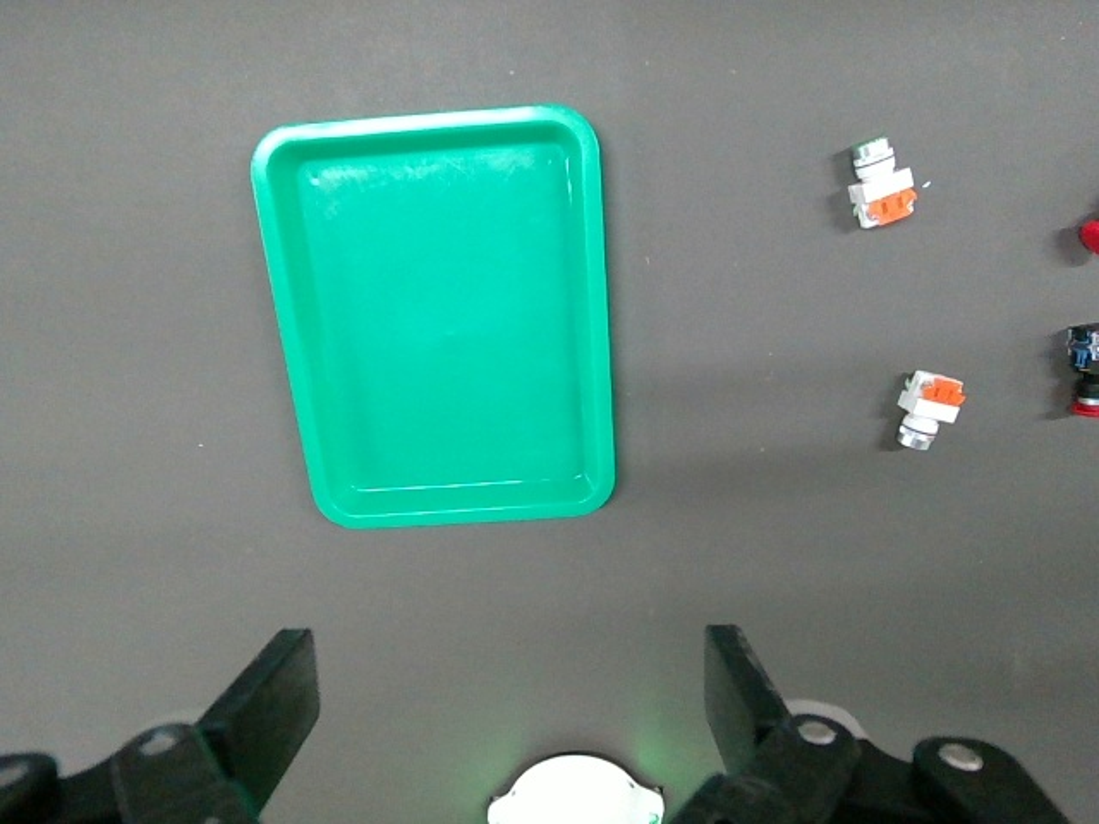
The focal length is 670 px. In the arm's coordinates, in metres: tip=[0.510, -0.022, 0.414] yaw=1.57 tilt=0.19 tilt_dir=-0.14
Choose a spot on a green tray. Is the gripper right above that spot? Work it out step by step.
Green tray: at (433, 241)
Spot straight below the gripper: (555, 359)
Error right in the picture ≈ -0.097 m
Error up in the picture ≈ 0.100 m
Picture right, in the arm's axes = (cos(yaw), sin(yaw)) = (cos(1.57), sin(1.57)) = (0.001, 1.000)
Picture up, in the arm's axes = (-sin(yaw), cos(yaw)) = (-1.000, 0.001)
Move = error right * picture right + error up * picture up = -0.097 * (0.001, 1.000) + 0.100 * (-1.000, 0.001) = (-0.100, -0.097) m
Goal = tip + move = (0.510, -0.022) + (-0.100, -0.097) = (0.410, -0.119) m
Distance to move = sqrt((-0.100)^2 + (-0.097)^2) = 0.139 m
Lined up (within 0.02 m)? 0.139 >= 0.02, so no
